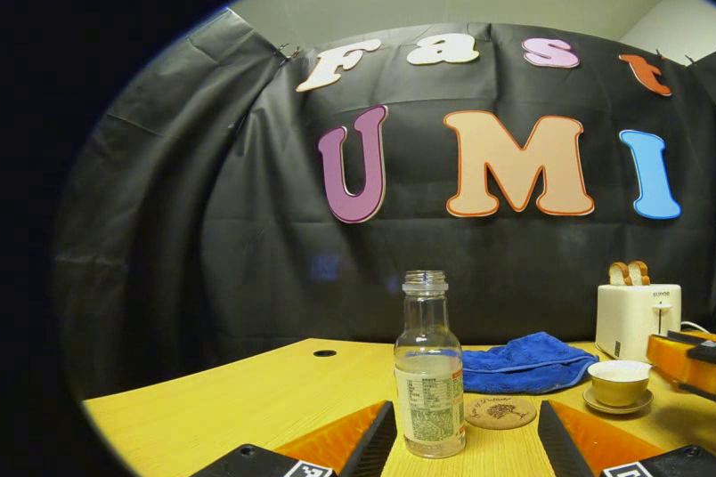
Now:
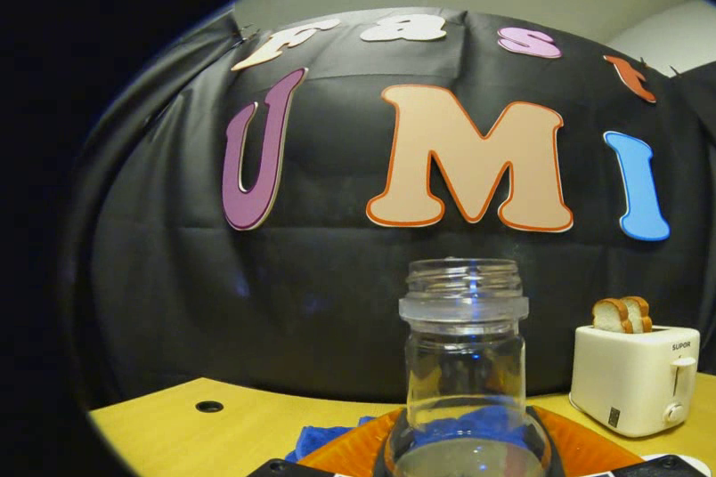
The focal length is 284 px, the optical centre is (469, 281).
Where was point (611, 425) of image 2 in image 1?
[616, 356]
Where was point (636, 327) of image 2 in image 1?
[635, 283]
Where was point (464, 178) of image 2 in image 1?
[510, 180]
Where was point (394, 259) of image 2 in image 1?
[467, 238]
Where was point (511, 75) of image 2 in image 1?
[539, 89]
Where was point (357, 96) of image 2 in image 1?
[424, 120]
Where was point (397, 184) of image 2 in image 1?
[465, 188]
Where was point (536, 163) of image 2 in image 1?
[563, 165]
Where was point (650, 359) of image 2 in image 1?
[637, 303]
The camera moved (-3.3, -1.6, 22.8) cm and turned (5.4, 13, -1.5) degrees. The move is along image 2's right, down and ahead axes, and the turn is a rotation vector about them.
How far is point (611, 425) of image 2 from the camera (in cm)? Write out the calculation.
Same point in image 1: (616, 356)
Lens distortion: too large to triangulate
Depth ≈ 33.8 cm
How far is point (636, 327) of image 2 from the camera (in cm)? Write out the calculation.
Same point in image 1: (635, 283)
Lens distortion: too large to triangulate
Depth ≈ 39.6 cm
